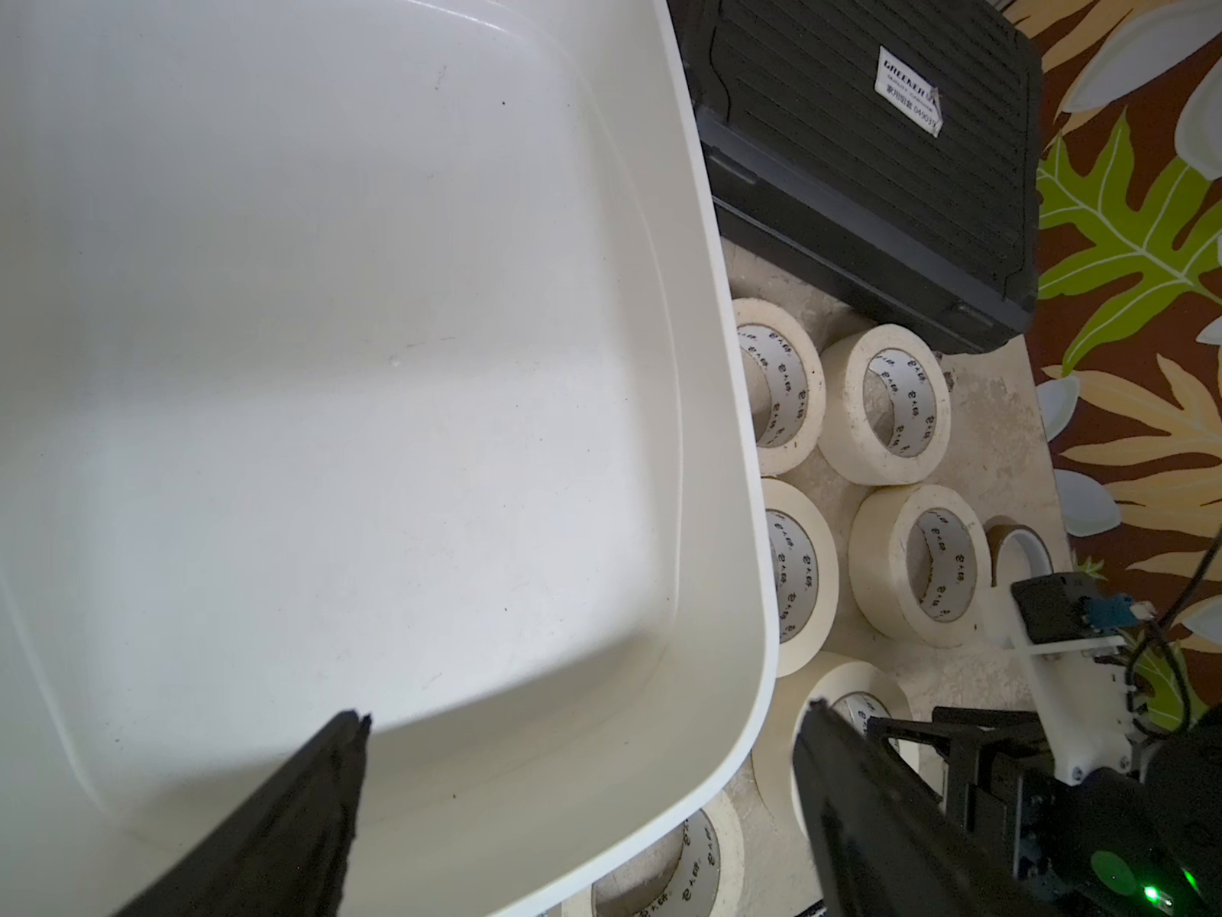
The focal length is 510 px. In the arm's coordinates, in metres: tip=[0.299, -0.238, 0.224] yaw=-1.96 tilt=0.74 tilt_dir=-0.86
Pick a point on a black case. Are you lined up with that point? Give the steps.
Black case: pixel (896, 215)
Going straight down, the gripper lands at: (448, 612)
Error right in the image ~ 0.283 m
Error up in the image ~ 0.247 m
Image right, in the arm's axes = (cos(yaw), sin(yaw)) = (cos(-1.96), sin(-1.96)) = (-0.379, -0.925)
Image up, in the arm's axes = (-sin(yaw), cos(yaw)) = (0.925, -0.379)
Move = error right * image right + error up * image up = 0.283 * (-0.379, -0.925) + 0.247 * (0.925, -0.379) = (0.121, -0.355) m
Goal = tip + move = (0.299, -0.238) + (0.121, -0.355) = (0.420, -0.593) m
Distance to move = sqrt(0.121**2 + (-0.355)**2) = 0.375 m
Lined up (within 0.02 m)? 0.375 >= 0.02, so no
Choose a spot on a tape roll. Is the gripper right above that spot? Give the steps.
Tape roll: pixel (885, 351)
Going straight down, the gripper lands at: (448, 612)
Error right in the image ~ 0.322 m
Error up in the image ~ 0.174 m
Image right, in the arm's axes = (cos(yaw), sin(yaw)) = (cos(-1.96), sin(-1.96)) = (-0.379, -0.925)
Image up, in the arm's axes = (-sin(yaw), cos(yaw)) = (0.925, -0.379)
Move = error right * image right + error up * image up = 0.322 * (-0.379, -0.925) + 0.174 * (0.925, -0.379) = (0.039, -0.364) m
Goal = tip + move = (0.299, -0.238) + (0.039, -0.364) = (0.338, -0.602) m
Distance to move = sqrt(0.039**2 + (-0.364)**2) = 0.366 m
Lined up (within 0.02 m)? 0.366 >= 0.02, so no
